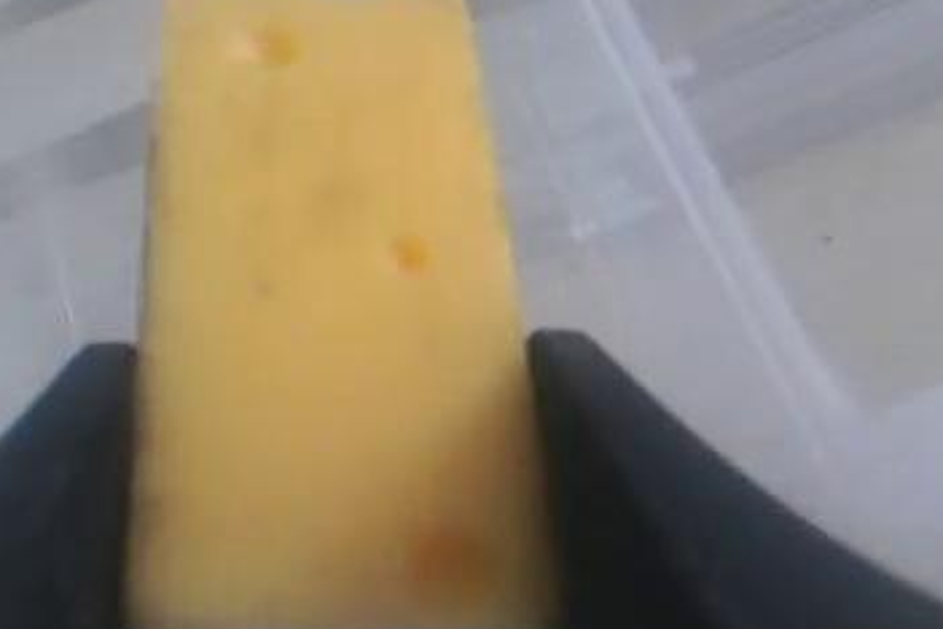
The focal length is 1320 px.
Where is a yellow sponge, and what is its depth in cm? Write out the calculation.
Pixel: (329, 299)
Endpoints: (143, 307), (519, 310)
Size in pixels = sqrt((519 - 143)^2 + (310 - 307)^2) = 376 px
Real size: about 3.3 cm
Distance from the camera = focal length * real size / size in pixels = 1320 * 3.3 / 376 = 11.6 cm
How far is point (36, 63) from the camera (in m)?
0.26
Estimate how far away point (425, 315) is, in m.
0.12
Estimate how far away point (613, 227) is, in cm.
40.5
